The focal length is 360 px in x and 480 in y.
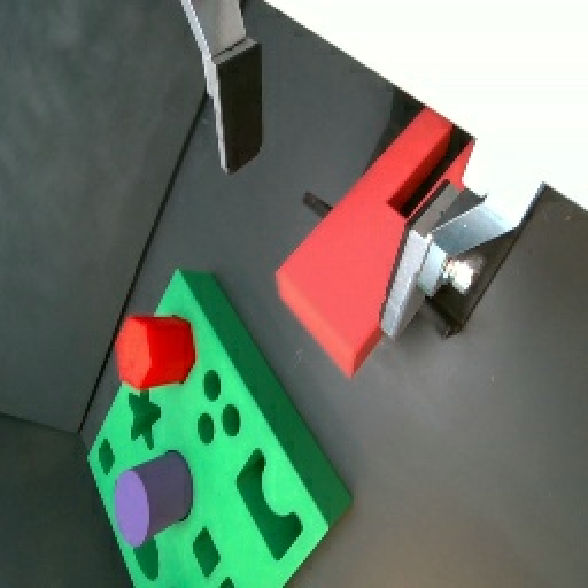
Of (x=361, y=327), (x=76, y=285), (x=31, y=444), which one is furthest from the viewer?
(x=31, y=444)

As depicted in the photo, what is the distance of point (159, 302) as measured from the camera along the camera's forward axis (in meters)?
0.449

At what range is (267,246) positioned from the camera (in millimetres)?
367

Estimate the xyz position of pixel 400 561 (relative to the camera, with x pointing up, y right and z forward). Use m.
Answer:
(-0.162, 0.093, 0.291)

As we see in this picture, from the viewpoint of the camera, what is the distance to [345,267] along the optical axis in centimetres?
21.7

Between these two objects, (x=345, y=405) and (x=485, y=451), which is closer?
(x=485, y=451)

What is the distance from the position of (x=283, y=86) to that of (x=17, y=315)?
0.398 meters

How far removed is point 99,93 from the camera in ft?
1.277

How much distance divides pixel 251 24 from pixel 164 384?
0.297 m

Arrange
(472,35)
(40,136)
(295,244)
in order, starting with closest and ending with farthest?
(472,35) → (295,244) → (40,136)

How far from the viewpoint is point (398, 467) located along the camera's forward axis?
0.964 ft

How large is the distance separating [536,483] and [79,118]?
49.4cm

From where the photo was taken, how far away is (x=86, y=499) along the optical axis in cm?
47.8

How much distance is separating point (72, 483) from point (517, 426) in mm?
524

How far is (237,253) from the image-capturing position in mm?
386

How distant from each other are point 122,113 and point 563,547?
1.605 feet

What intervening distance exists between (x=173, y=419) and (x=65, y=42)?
31.2 cm

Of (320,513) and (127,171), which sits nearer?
(320,513)

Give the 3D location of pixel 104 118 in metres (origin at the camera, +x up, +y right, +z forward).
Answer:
(0.149, -0.204, 0.398)

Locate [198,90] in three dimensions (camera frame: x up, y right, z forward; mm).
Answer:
(174, -100, 404)

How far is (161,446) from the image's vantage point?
1.208ft

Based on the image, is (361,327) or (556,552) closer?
(361,327)

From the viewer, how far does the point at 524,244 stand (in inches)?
9.93
